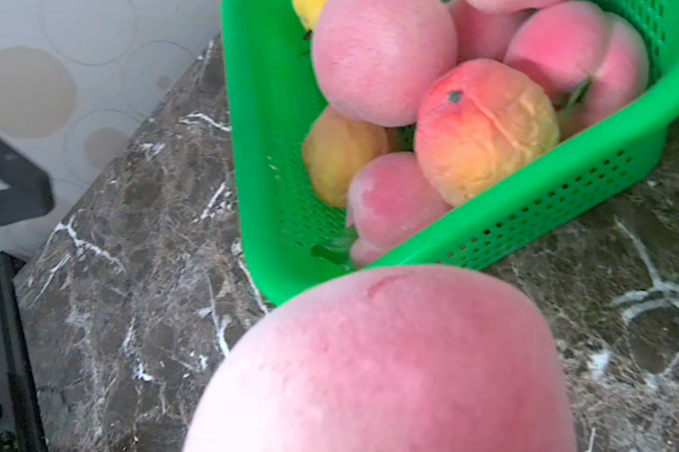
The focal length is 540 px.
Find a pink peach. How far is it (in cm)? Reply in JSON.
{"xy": [385, 41], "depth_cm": 27.8}
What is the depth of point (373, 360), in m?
0.086
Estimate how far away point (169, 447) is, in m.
0.395
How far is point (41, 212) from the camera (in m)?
0.201
